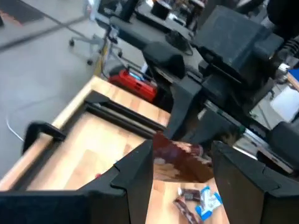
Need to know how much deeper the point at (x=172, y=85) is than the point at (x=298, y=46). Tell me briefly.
About 4.4 cm.
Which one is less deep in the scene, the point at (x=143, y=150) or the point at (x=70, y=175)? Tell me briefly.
The closer one is the point at (x=143, y=150).
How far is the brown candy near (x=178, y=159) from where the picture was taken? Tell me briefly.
Depth: 12.2 cm.
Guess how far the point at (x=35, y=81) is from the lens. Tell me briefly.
It's 177.3 cm away.
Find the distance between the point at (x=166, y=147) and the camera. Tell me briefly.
Roughly 12.0 cm.
